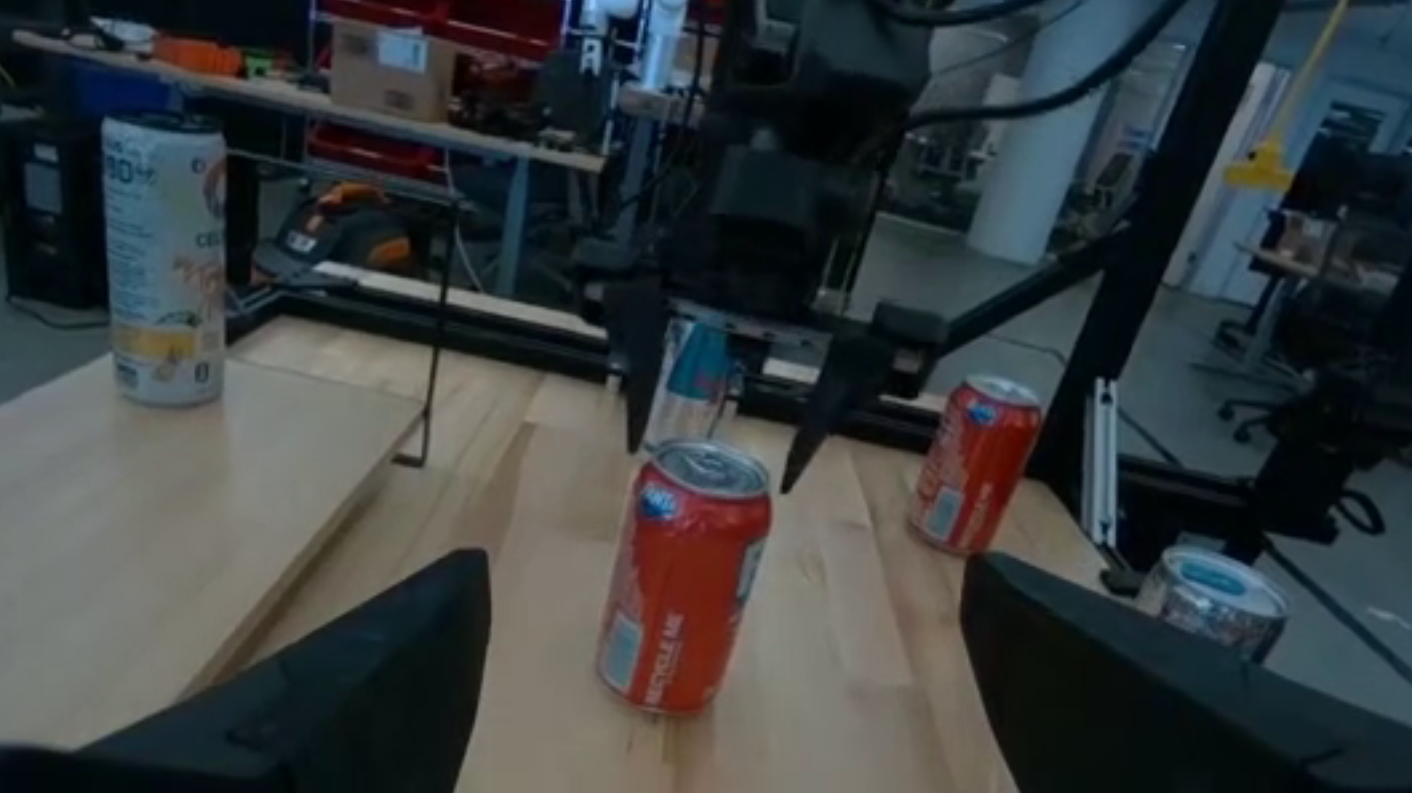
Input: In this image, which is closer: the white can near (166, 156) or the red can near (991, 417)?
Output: the white can
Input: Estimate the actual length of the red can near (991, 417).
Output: around 0.128 m
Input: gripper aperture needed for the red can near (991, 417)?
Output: around 0.062 m
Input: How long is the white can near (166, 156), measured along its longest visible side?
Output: around 0.158 m
